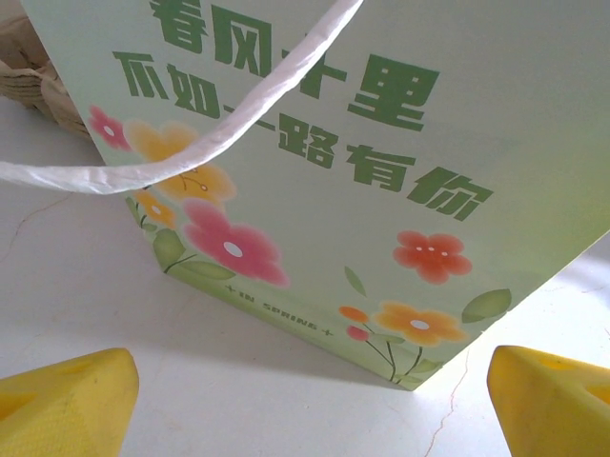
Operator: left/right distance from the fingertips to the flowered bag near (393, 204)
Robot: Right 1.1 in
Operator: How far is it, along the gripper's heading, from the fingertips to the flowered bag?
Robot: 1.8 in
